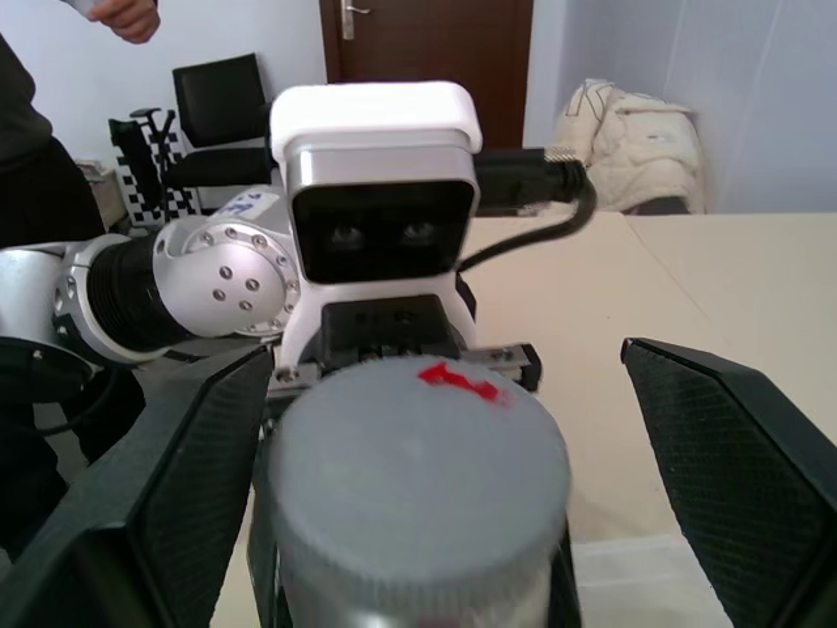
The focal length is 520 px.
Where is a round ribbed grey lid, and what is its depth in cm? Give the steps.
Location: (423, 493)
Edge pixels: (271, 484), (569, 484)
Size in pixels = 569 − 271 = 298 px
True size ≈ 4.2 cm
Depth = focal length × true size ÷ size in pixels = 520 × 4.2 ÷ 298 = 7.3 cm
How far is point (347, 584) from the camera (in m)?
0.062
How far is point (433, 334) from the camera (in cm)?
13.3
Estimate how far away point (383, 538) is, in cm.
6.4
